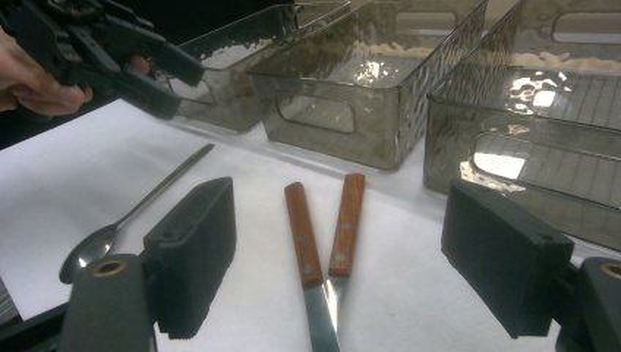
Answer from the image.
Q: Please report the distance between the lens and the fork at pixel (346,223). Report lengths in inches.
A: 8.7
Q: how far away is the knife at pixel (303,231) from the camera in this shot
Report lengths in inches.
A: 8.7
Q: distance the knife at pixel (303,231) and the spot at (393,314)
Report lengths in inches.
A: 3.0
